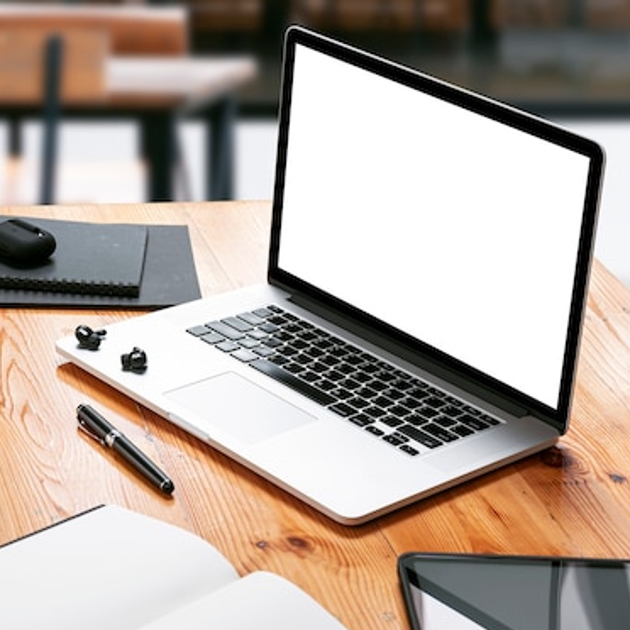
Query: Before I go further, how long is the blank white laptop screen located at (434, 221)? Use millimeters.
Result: That's around 286 mm.
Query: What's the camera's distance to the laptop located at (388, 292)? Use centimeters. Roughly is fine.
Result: I'd say 176 cm.
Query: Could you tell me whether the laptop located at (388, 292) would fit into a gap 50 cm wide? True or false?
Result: True
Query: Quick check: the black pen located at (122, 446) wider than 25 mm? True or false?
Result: False
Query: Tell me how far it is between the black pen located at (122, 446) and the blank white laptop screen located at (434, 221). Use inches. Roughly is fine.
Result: About 12 in apart.
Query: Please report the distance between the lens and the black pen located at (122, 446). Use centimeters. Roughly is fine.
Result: About 165 cm.
